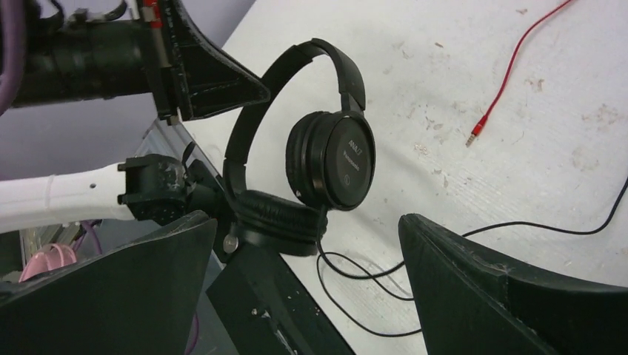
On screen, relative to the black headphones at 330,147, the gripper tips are lower.
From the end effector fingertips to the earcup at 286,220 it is 7 centimetres.
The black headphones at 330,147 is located 6 centimetres from the end effector's fingertips.
